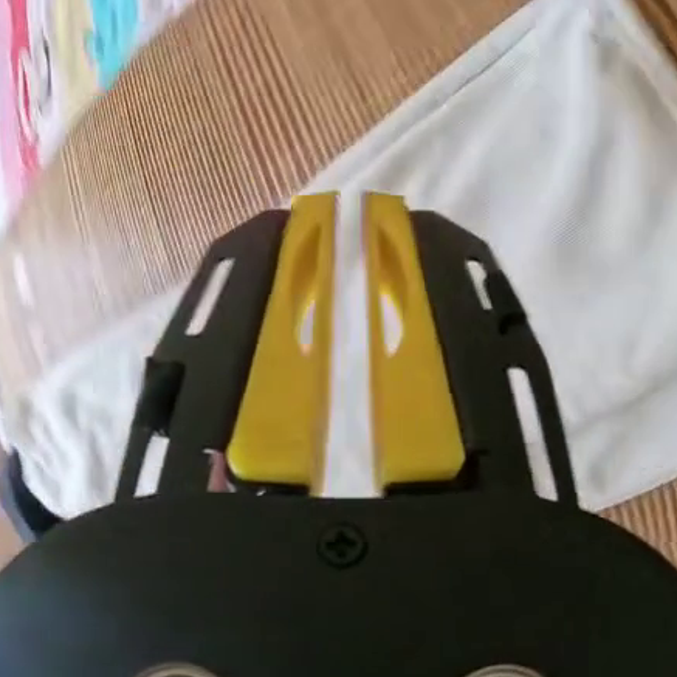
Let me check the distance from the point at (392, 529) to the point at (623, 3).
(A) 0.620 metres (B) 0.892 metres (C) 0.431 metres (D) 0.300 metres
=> D
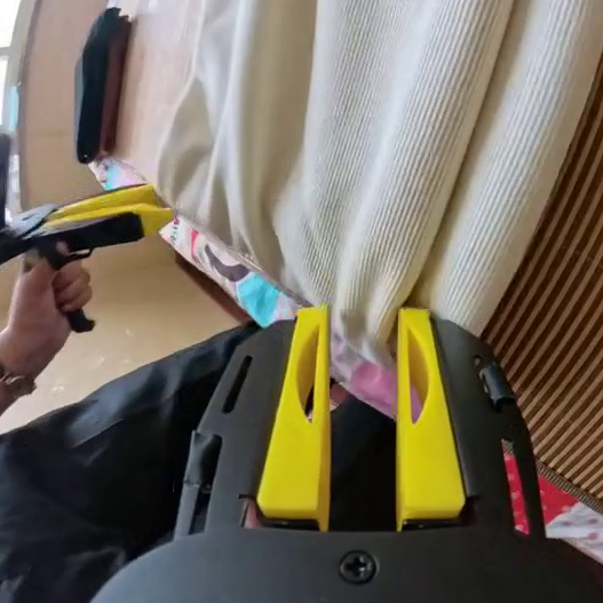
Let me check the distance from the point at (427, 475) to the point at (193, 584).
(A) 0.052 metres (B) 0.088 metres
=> A
